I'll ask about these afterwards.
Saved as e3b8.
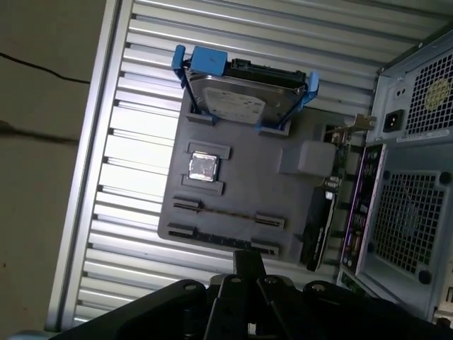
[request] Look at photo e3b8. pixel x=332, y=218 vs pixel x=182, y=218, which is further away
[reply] Pixel x=182, y=218.
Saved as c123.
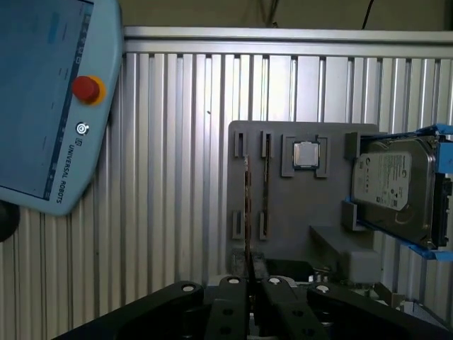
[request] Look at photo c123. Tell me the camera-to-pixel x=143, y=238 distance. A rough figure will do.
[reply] 400 mm.
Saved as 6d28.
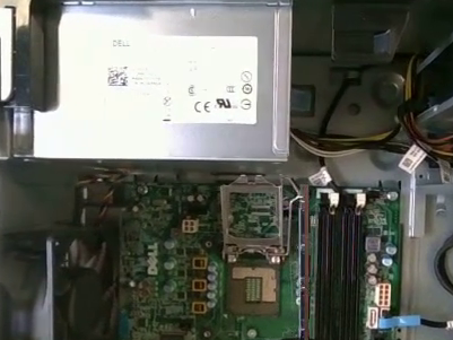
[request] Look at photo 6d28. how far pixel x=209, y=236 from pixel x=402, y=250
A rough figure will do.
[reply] 161 mm.
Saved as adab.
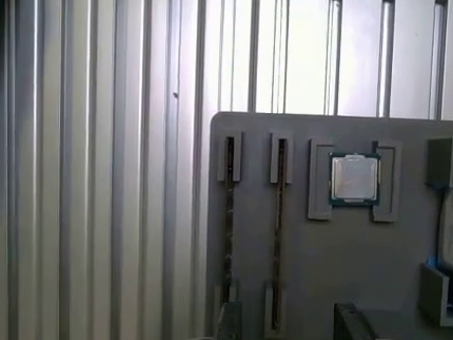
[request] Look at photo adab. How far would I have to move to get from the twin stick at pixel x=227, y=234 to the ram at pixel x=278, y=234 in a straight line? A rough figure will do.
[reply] 37 mm.
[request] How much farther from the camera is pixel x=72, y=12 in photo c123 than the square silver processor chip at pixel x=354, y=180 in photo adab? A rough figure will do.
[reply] 58 mm.
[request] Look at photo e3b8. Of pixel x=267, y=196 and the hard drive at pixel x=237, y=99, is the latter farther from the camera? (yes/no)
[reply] No.
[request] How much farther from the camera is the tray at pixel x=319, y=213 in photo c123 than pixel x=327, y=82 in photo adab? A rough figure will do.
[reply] 84 mm.
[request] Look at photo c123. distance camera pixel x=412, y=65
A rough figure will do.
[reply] 383 mm.
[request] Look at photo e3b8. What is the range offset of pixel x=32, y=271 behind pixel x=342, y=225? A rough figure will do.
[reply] 802 mm.
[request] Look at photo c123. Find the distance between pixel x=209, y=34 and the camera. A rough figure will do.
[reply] 385 mm.
